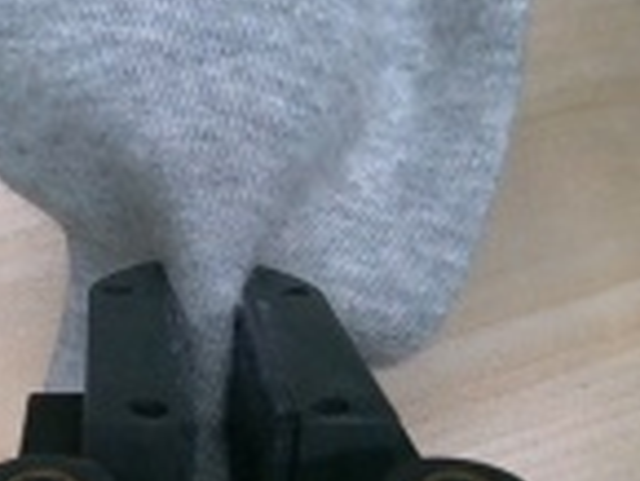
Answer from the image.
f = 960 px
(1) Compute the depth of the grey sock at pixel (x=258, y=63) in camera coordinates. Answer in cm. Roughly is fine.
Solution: 11
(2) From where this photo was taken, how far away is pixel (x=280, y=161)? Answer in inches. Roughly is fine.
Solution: 4
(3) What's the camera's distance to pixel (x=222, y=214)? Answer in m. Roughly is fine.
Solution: 0.11
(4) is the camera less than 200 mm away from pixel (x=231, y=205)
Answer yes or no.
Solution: Yes
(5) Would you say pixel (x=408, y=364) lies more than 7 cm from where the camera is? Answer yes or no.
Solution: Yes
